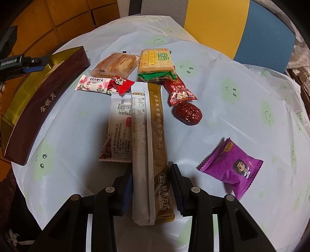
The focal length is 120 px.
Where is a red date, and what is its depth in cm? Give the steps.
Pixel: (188, 112)
Edges: (175, 105), (200, 120)
Size in pixels = sqrt((200 - 175)^2 + (120 - 105)^2) = 29 px
True size: about 3.5 cm
Depth = focal length * true size / size in pixels = 120 * 3.5 / 29 = 14.5 cm
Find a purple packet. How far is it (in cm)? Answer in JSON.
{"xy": [230, 166], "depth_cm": 10.0}
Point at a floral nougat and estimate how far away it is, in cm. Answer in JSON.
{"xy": [90, 83], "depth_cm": 15.7}
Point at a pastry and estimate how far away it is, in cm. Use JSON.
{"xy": [114, 64], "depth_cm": 16.2}
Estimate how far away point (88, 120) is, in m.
0.149
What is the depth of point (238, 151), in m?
0.105
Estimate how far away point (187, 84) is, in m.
0.171
